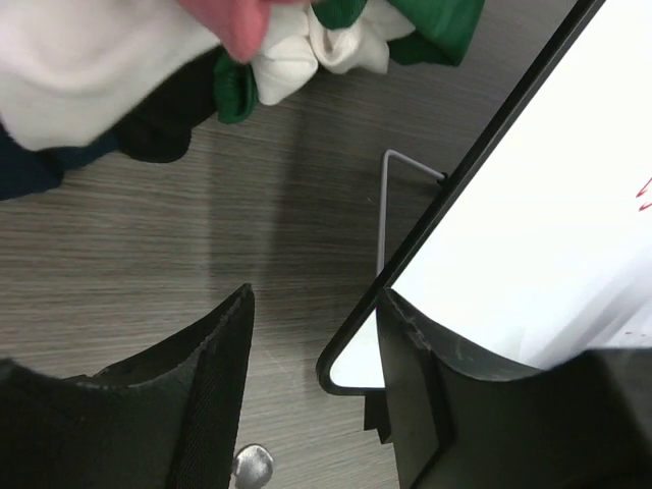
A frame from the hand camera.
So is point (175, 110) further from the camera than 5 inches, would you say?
Yes.
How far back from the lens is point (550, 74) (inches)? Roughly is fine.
About 5 inches.
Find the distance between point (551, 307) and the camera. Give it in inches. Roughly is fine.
About 9 inches.
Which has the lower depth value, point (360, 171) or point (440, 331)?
Point (440, 331).
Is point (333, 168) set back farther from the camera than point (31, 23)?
Yes.
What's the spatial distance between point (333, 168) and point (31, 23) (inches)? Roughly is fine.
About 8 inches.
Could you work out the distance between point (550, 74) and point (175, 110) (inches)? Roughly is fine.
About 6 inches.
